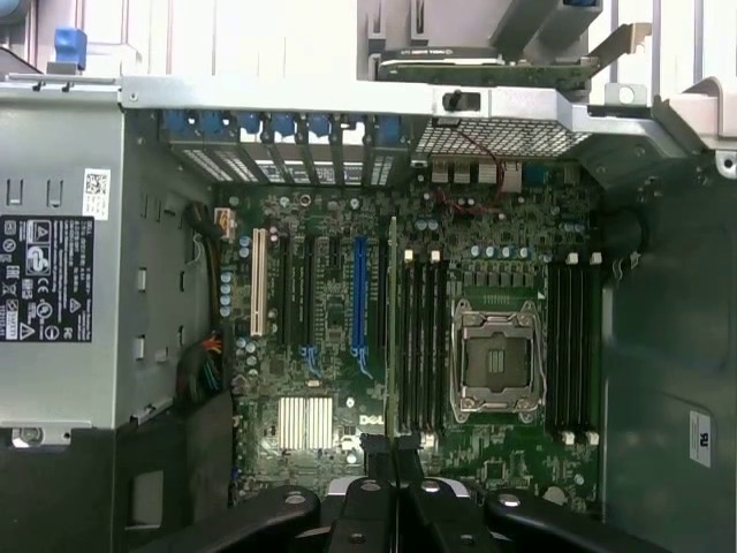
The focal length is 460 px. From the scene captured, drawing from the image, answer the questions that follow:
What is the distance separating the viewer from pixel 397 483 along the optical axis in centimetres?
11.6

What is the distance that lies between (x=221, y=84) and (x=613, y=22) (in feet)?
1.24

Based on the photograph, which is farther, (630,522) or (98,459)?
(630,522)

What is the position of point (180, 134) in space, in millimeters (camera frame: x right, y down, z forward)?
(-111, -87, 266)

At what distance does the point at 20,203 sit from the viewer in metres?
0.23

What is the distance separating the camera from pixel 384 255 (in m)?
0.37

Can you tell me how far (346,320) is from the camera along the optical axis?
377 mm

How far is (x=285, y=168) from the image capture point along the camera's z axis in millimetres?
330

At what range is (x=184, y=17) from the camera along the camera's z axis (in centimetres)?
39.6

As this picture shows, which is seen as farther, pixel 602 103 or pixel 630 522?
pixel 630 522

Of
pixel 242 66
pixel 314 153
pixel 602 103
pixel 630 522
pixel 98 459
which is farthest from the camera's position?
pixel 242 66

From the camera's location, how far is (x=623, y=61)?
41.1 cm

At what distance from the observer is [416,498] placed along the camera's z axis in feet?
0.34

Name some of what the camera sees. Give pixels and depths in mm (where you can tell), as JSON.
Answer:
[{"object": "ram", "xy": [393, 334]}, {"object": "processor socket", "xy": [498, 360], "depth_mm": 378}]

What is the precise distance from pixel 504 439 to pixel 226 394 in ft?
0.76

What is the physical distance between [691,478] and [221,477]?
1.014ft

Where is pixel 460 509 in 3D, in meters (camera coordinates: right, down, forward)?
(0.020, 0.048, 0.095)
